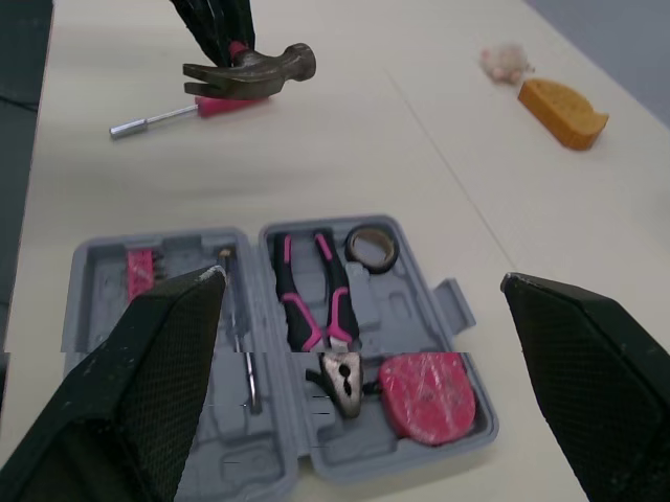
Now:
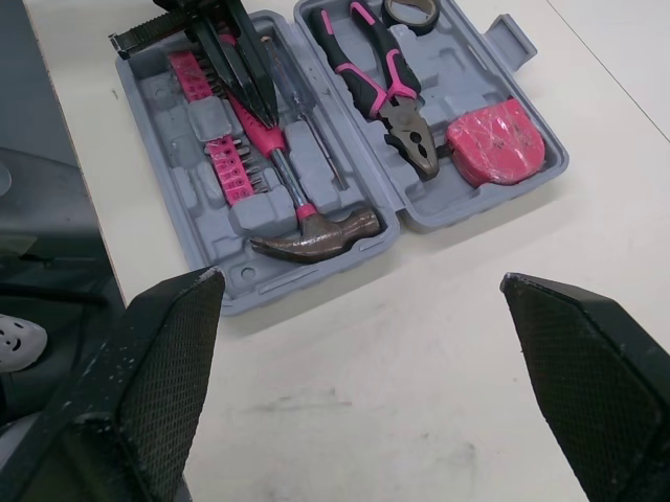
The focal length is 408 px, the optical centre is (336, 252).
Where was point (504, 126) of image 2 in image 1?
[436, 376]
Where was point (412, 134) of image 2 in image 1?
[342, 367]
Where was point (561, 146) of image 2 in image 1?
[493, 412]
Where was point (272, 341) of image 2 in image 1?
out of view
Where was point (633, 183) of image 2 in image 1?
hidden
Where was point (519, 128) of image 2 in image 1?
[452, 382]
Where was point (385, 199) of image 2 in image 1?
[292, 440]
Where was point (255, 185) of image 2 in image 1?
hidden
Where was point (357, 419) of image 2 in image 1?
out of view
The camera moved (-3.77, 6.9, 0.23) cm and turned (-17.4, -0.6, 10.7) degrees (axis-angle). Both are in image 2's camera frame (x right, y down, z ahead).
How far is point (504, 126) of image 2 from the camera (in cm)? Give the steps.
Match in image 1: (436, 376)
Lens distortion: small
With the camera's turn undone = (436, 376) rotated by (17.4, 0.6, -10.7) degrees = (446, 229)
Parallax in y = 229 − 126 = 103 px
Pixels from centre = 229 − 252 = -23 px
Depth = (focal length × move down − pixels from centre × move ahead) / parallax = (408 × 6.9 − (-23) × 0.23) / 103 = (2815.2 − (-5.29)) / 103 = 2820.49 / 103 = 27.4 cm
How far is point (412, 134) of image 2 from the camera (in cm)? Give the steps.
Match in image 1: (342, 367)
Lens distortion: small
With the camera's turn undone = (342, 367) rotated by (17.4, 0.6, -10.7) degrees = (355, 238)
Parallax in y = 238 − 134 = 104 px
Pixels from centre = 238 − 252 = -14 px
Depth = (focal length × move down − pixels from centre × move ahead) / parallax = (408 × 6.9 − (-14) × 0.23) / 104 = (2815.2 − (-3.22)) / 104 = 2818.42 / 104 = 27.1 cm
